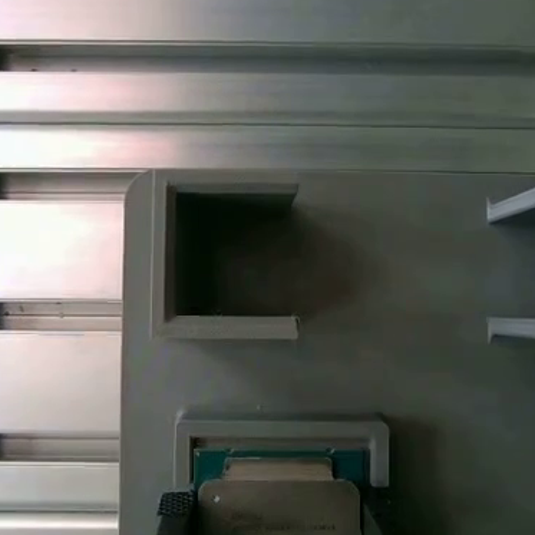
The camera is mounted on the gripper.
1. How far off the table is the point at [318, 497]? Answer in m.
~0.026 m.
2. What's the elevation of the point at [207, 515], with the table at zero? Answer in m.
~0.027 m.
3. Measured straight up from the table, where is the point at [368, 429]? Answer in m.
~0.019 m.
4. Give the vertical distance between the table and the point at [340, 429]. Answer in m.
~0.018 m.
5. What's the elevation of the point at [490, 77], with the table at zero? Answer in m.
~0.000 m.
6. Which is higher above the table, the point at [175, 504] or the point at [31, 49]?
The point at [175, 504].
